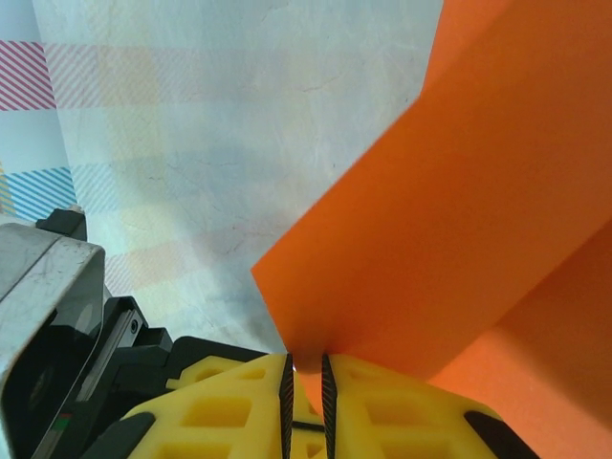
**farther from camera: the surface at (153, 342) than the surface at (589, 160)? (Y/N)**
Y

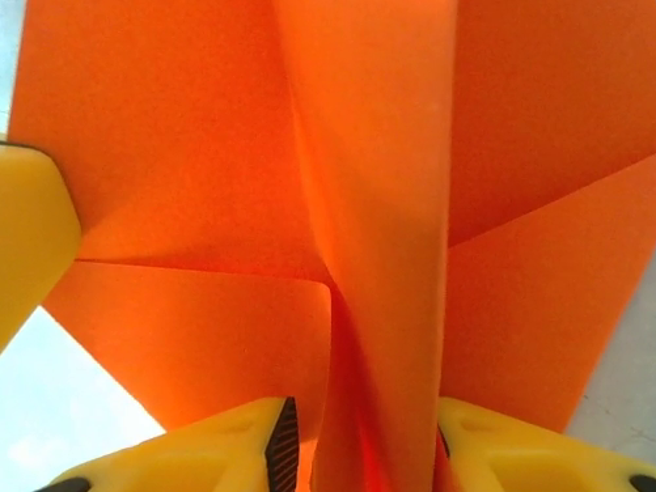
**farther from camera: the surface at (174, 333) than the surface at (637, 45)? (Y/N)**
Y

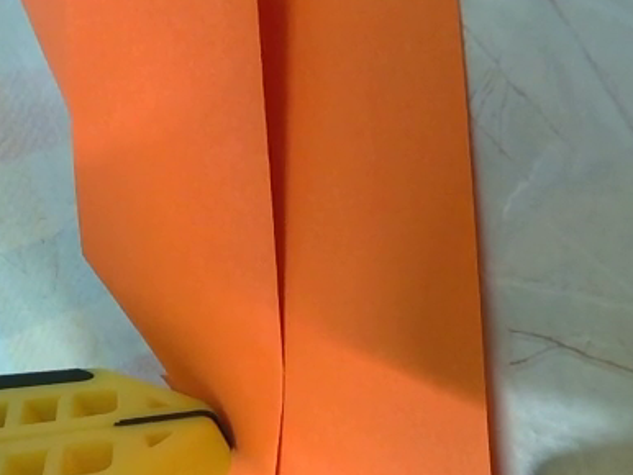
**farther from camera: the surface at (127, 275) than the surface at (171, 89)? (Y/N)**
Y

